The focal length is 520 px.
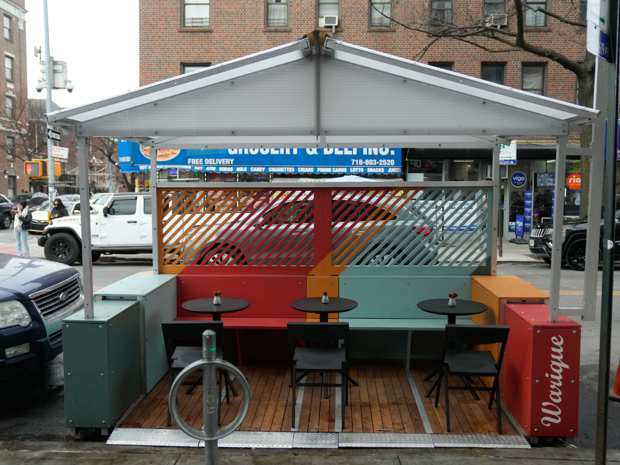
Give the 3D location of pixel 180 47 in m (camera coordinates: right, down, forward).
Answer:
(-4.70, -6.69, 18.67)

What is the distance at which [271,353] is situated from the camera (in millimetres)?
5887

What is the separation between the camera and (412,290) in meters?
5.85

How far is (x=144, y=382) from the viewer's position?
4.81 m

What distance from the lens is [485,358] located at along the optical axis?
4.40m

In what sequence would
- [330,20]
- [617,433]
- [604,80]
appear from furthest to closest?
[330,20]
[617,433]
[604,80]

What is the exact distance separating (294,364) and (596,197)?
2692mm

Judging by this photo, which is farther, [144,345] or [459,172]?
[459,172]

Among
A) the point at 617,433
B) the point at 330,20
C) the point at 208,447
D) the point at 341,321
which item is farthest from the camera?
the point at 330,20

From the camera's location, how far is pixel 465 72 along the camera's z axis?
18.6 meters

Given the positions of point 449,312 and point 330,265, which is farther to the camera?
point 330,265

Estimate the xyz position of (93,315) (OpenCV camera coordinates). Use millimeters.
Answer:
(-1750, 674, 4172)

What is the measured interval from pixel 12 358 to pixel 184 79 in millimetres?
2912

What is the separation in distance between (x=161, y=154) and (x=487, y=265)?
1297cm

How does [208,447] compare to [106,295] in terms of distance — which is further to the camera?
[106,295]

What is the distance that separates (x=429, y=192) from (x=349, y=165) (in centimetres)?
1141

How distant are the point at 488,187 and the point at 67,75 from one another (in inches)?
732

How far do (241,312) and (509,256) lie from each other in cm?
1173

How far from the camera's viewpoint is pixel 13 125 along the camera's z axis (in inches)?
1630

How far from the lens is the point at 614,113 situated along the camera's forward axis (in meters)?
2.71

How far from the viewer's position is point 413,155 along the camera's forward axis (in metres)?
18.6

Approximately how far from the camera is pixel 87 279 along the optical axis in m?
4.29

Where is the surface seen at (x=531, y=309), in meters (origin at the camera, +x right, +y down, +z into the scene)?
(1.90, 0.66, 4.43)
